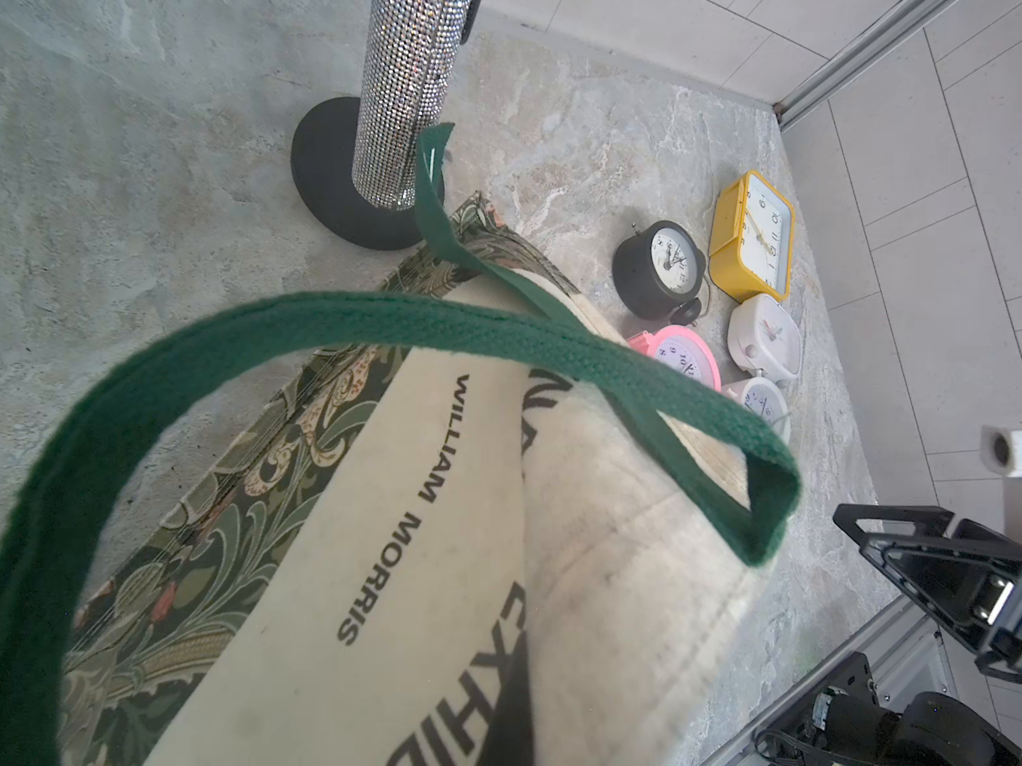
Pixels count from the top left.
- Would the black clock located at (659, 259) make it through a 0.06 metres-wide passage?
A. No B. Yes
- A
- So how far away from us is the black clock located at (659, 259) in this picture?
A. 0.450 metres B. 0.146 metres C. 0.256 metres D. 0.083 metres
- A
